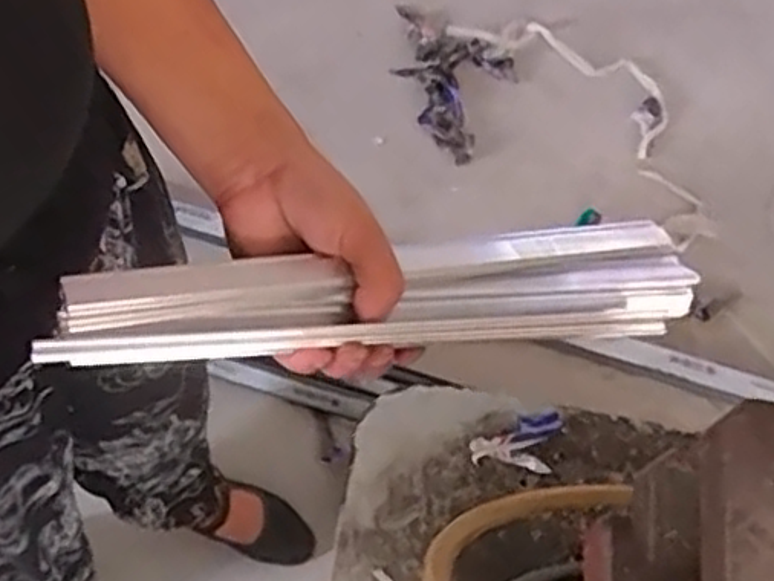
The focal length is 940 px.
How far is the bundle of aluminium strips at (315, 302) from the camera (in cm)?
50.1
